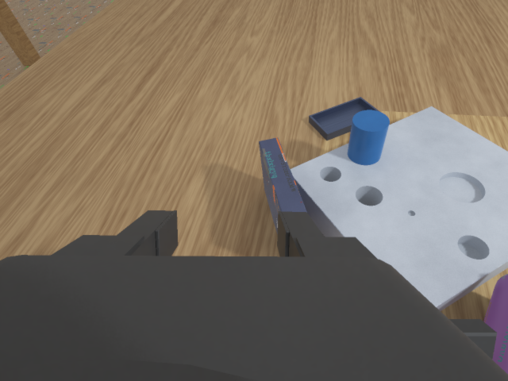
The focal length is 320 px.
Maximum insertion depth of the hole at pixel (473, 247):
13 millimeters
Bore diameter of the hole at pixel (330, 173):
21 millimeters
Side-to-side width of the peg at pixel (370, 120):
33 millimeters
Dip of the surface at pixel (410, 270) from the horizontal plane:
0 deg
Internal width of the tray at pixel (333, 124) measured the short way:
39 millimeters
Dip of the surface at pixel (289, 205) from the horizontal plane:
0 deg
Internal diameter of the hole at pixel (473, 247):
22 millimeters
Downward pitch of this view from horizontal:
48 deg
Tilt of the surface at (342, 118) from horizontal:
0 deg
